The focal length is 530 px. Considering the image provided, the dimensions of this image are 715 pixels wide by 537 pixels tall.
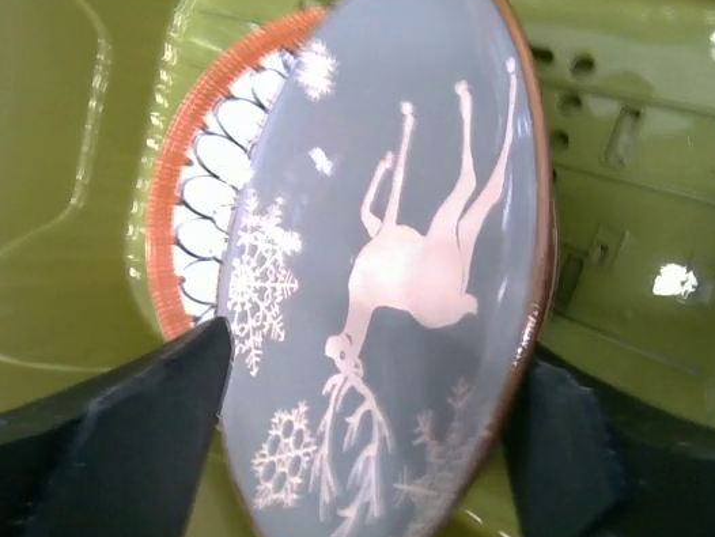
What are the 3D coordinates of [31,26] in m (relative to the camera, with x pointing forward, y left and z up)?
(0.276, 0.165, 0.123)

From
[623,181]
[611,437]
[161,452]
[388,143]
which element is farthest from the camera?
[623,181]

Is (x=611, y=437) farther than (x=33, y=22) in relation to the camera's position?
No

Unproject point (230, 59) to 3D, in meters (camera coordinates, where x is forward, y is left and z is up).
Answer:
(0.249, 0.059, 0.097)

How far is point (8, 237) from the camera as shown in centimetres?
29.9

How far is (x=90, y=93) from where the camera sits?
311 millimetres

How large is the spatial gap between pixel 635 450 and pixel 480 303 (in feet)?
0.185

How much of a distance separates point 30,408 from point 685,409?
21.8 cm

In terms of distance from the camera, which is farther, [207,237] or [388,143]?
[207,237]

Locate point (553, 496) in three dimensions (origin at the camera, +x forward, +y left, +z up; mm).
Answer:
(93, -35, -41)

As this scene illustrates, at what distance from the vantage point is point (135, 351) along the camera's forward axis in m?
0.327

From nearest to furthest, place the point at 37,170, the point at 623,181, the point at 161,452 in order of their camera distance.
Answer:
1. the point at 161,452
2. the point at 623,181
3. the point at 37,170

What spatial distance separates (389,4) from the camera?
0.153 meters

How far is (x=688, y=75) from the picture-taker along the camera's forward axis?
0.197m

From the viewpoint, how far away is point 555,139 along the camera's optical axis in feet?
0.742

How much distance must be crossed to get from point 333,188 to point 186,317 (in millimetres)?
144

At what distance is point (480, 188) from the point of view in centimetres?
12.2

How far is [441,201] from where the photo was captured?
0.132 metres

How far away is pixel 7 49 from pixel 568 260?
0.289 metres

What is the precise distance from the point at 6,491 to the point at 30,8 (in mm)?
288

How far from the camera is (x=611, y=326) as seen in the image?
0.216 m

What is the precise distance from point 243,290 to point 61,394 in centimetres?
10.8
